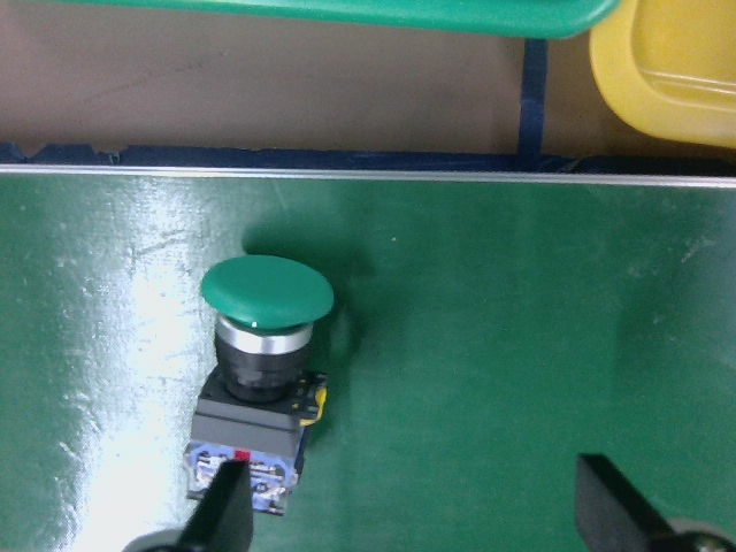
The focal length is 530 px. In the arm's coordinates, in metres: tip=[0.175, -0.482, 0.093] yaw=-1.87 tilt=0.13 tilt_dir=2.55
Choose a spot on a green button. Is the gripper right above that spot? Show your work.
Green button: at (267, 344)
Spot straight below the gripper: (406, 419)
Offset right in the image ≈ -0.042 m
Offset up in the image ≈ 0.038 m
Image right, in the arm's axes = (cos(yaw), sin(yaw)) = (cos(-1.87), sin(-1.87)) = (-0.295, -0.956)
Image up, in the arm's axes = (-sin(yaw), cos(yaw)) = (0.956, -0.295)
Move = offset right · image right + offset up · image up = -0.042 · (-0.295, -0.956) + 0.038 · (0.956, -0.295) = (0.049, 0.029) m
Goal = tip + move = (0.175, -0.482) + (0.049, 0.029) = (0.224, -0.453) m
Distance to move = √(0.049² + 0.029²) = 0.057 m
Lined up (within 0.02 m)? 0.057 ≥ 0.02, so no
